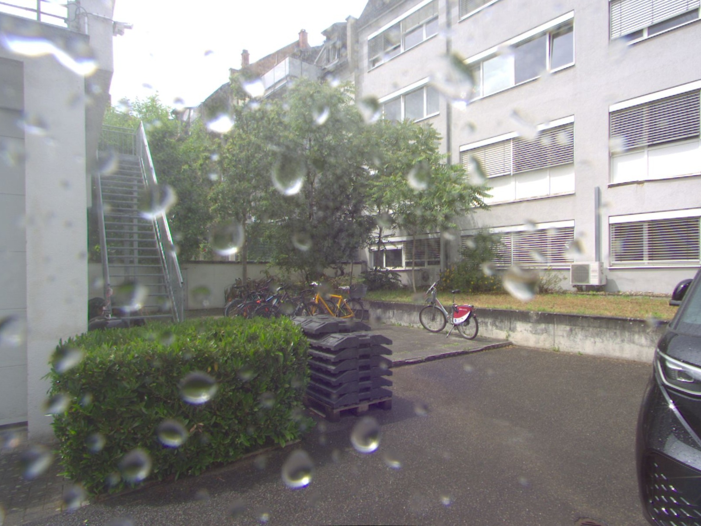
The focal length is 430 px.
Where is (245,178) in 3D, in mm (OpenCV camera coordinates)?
(-3065, -2384, 12778)

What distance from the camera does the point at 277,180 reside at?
1238 centimetres

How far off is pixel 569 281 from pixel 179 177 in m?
13.6

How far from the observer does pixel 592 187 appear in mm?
12444

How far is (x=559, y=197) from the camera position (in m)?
13.2

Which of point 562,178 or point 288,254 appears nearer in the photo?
point 562,178

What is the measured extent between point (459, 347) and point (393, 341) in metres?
1.41

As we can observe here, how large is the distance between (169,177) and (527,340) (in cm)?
1297

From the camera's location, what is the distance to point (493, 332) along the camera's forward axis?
886 centimetres

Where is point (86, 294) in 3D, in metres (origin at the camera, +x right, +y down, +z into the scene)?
(-2.76, 0.32, 4.63)

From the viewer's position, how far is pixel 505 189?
14891mm

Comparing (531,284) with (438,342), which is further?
(531,284)

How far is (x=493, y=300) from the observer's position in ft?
36.2

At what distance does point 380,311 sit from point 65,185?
26.7ft

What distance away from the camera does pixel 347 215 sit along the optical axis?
645 inches

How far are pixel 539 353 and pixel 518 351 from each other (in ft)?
1.35

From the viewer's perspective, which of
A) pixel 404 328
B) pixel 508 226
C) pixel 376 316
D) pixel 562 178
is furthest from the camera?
pixel 508 226

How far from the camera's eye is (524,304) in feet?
32.5

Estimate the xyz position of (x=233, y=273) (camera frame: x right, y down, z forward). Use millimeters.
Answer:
(-4533, 403, 16985)

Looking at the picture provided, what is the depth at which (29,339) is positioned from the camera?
16.3 ft

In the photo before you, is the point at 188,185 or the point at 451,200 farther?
the point at 188,185

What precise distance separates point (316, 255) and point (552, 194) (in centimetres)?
784

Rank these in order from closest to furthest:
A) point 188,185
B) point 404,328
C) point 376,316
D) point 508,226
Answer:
1. point 404,328
2. point 376,316
3. point 508,226
4. point 188,185
